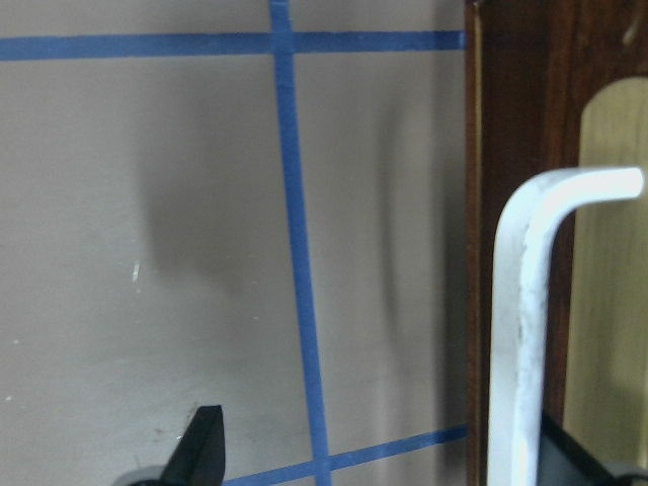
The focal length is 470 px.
Does pointing the jaws straight at the pale bent metal handle require an upward or a downward shift in the gripper camera image?
a: down
b: up
-> b: up
For the pale bent metal handle, what's the left/right correction for the gripper?
a: right by 4.4 cm
b: left by 4.4 cm
-> a: right by 4.4 cm
